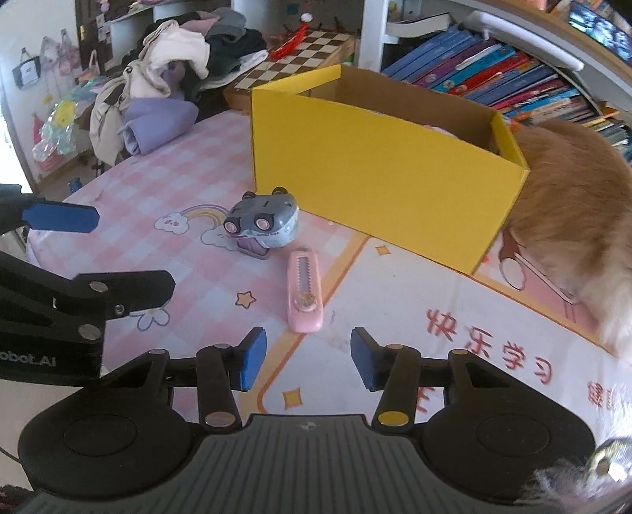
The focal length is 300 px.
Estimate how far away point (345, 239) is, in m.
0.27
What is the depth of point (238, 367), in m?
0.10
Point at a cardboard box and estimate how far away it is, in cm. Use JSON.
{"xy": [426, 191], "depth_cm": 21.4}
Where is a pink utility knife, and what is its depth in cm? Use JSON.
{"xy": [306, 311], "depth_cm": 19.5}
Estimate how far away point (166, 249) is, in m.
0.25
